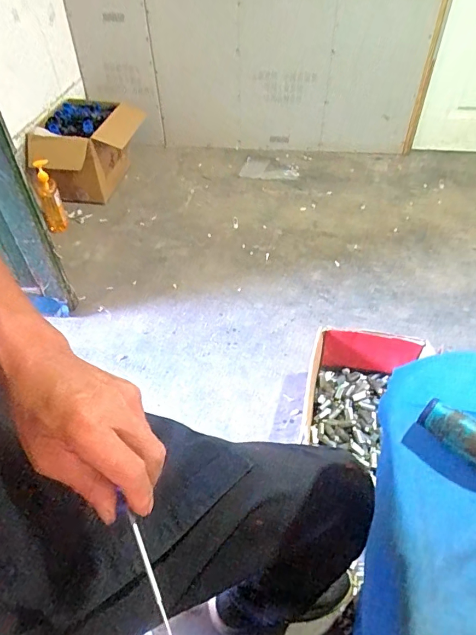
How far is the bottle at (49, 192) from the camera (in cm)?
159.2
